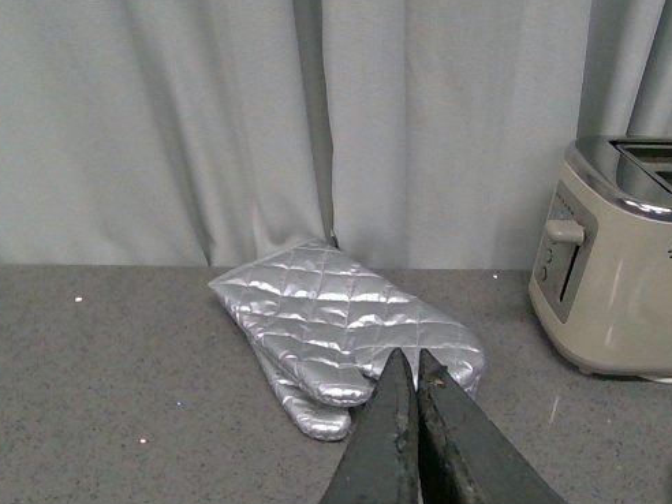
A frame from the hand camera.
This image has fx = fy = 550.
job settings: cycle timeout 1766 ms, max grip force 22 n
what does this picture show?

a gripper pointing at a crumpled silver quilted cloth on a grey speckled counter, with a cream toaster to the right and curtains behind.

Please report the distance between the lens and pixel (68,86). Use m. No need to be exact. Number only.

0.55

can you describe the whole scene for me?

a quilted silver cloth lies folded on a speckled grey countertop, with a cream and metal toaster off to the right. pale grey curtains hang across the back. the dark fingers of the gripper reach in from the bottom, just in front of the cloth.

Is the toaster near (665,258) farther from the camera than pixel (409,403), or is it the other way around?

toaster near (665,258)

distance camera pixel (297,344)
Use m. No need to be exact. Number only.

0.48

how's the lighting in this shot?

soft and fairly even, a bit dim

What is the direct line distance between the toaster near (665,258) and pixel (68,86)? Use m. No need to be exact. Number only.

0.57

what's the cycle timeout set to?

1766 ms

